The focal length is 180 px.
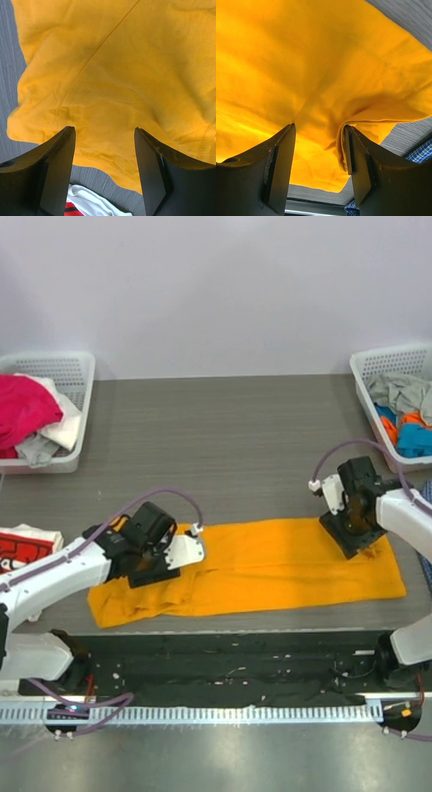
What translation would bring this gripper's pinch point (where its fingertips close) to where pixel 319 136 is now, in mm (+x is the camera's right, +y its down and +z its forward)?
(-2, 10, 20)

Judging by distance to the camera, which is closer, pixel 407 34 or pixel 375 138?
pixel 407 34

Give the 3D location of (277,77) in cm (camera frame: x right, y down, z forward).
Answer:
(-3.6, -2.3, 13.4)

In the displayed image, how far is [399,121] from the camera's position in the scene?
15.6 cm

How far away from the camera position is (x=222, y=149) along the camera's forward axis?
166 millimetres

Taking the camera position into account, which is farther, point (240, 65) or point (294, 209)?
point (294, 209)

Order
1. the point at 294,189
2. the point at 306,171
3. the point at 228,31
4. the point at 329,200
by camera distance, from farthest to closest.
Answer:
the point at 329,200
the point at 294,189
the point at 306,171
the point at 228,31

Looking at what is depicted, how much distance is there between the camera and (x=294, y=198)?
0.891 feet

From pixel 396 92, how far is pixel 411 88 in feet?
0.039

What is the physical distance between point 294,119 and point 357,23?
94mm

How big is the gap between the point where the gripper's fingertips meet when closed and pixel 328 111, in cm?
1.8

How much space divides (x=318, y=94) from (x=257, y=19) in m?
0.070

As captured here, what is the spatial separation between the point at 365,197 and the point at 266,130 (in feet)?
0.355

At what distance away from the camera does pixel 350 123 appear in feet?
0.524

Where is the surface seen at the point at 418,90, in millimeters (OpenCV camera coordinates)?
(80, -15, 148)

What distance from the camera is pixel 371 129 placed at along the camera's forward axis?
0.179 metres

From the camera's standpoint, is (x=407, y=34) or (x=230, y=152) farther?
(x=230, y=152)

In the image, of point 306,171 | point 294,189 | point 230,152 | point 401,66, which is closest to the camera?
point 401,66

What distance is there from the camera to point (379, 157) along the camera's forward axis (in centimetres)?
7.8

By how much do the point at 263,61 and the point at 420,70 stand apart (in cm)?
12.1

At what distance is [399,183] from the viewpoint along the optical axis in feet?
0.166

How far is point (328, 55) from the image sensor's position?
0.130 m

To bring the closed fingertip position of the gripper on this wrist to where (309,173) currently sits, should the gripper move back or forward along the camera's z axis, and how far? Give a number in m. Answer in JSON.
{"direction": "forward", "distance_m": 0.064}

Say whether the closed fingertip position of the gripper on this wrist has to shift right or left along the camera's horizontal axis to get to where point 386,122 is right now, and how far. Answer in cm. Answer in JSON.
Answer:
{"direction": "right", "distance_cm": 5.9}

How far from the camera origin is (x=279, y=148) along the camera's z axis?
9.4 centimetres

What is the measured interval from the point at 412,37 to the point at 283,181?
0.422ft

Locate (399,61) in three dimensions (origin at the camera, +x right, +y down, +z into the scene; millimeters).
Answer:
(58, -36, 136)
